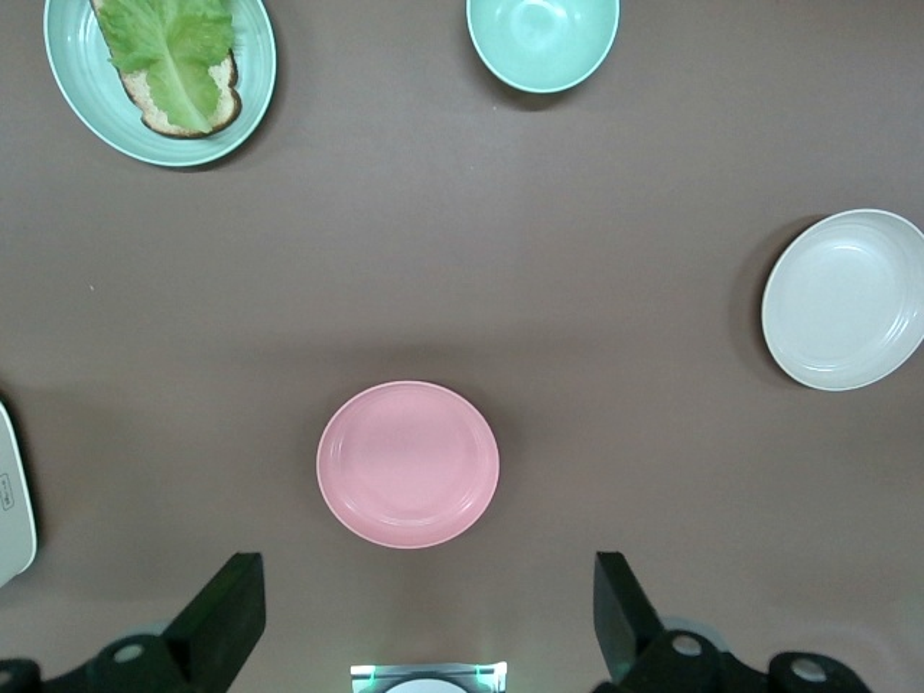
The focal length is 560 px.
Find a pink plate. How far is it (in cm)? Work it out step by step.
Location: (409, 468)
Opposite edges: (318, 464), (498, 464)
Size in the image = 498 - 318 = 180 px
Real size ≈ 19.7 cm
Distance = focal length · real size / size in the image = 560 · 19.7 / 180 = 61.3 cm
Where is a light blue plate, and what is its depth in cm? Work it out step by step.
Location: (543, 46)
Opposite edges: (475, 46), (609, 46)
Size in the image = 609 - 475 = 134 px
Real size ≈ 12.0 cm
Distance = focal length · real size / size in the image = 560 · 12.0 / 134 = 50.1 cm
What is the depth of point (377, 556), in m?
0.664
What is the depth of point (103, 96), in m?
0.517
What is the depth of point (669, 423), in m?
0.642
